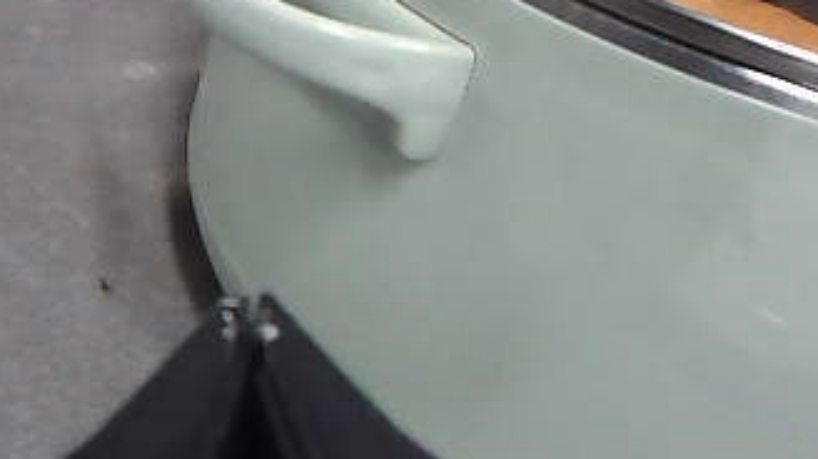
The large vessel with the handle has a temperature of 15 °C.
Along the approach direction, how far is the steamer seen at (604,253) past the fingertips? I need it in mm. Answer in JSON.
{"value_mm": 51}

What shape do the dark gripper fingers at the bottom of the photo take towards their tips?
The gripper fingers taper to narrow points at their tips.

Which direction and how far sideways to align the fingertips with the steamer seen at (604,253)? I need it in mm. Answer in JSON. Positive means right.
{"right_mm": 59}

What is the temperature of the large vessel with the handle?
The temperature of the large vessel is 15 °C.

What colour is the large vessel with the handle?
Pale grey-green

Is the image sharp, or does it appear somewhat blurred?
The image appears somewhat blurred, with little fine detail.

